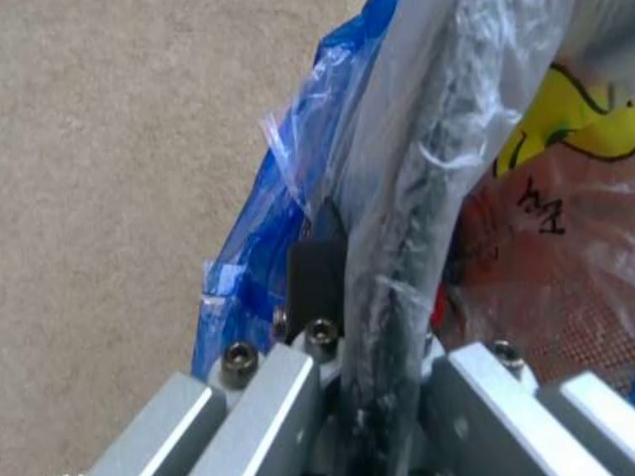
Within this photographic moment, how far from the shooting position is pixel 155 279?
410mm

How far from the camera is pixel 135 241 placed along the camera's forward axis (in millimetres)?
416

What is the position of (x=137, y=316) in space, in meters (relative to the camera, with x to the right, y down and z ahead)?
(-0.176, 0.058, 0.394)

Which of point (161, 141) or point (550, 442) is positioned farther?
point (161, 141)

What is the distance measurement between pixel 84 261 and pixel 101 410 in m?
0.111

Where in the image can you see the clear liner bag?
[438,98]

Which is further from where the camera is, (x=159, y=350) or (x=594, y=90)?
(x=159, y=350)

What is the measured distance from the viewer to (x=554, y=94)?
179 mm

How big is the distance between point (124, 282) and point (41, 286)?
7.4 centimetres

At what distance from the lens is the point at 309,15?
0.582 m

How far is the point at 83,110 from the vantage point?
0.444 m

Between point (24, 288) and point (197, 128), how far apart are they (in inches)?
8.48

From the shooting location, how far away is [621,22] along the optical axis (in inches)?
5.92

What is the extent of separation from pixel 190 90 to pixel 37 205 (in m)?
0.192

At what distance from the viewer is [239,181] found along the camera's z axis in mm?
470

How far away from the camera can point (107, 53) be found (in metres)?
0.473

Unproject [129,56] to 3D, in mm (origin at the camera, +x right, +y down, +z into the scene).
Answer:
(-226, -164, 480)

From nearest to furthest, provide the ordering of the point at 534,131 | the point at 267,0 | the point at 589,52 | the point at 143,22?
the point at 589,52, the point at 534,131, the point at 143,22, the point at 267,0
